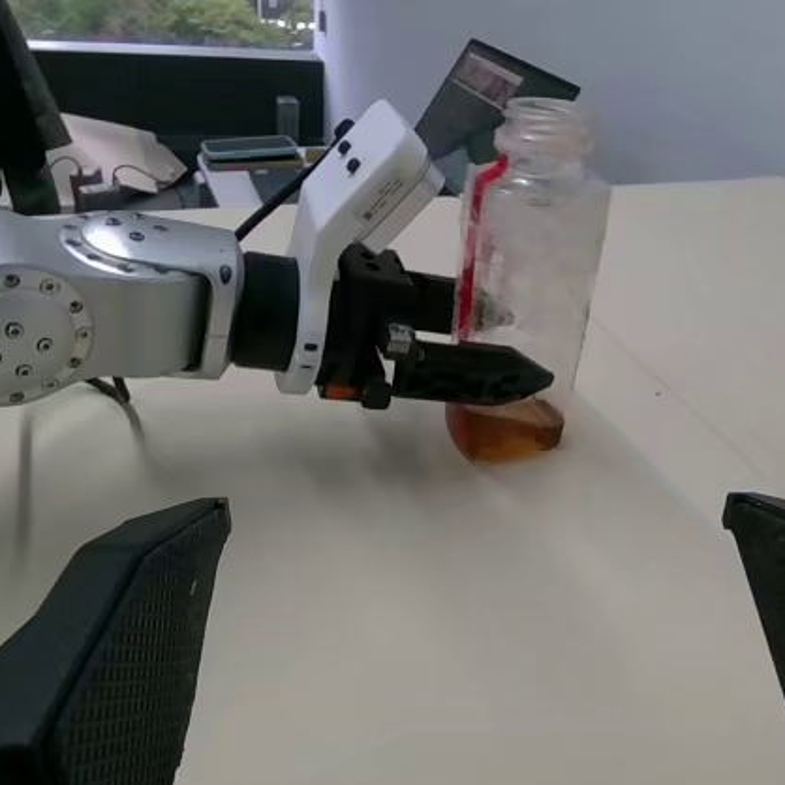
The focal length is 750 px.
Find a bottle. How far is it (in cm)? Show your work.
Position in the image: (534, 216)
Edge pixels: (515, 459), (545, 100)
Size in pixels = sqrt((545 - 515)**2 + (459 - 100)**2) = 360 px
Real size ~ 16.3 cm
Distance from the camera = focal length * real size / size in pixels = 750 * 16.3 / 360 = 34.0 cm
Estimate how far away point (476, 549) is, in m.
0.318
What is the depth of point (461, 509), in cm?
33.7
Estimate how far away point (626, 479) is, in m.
0.364
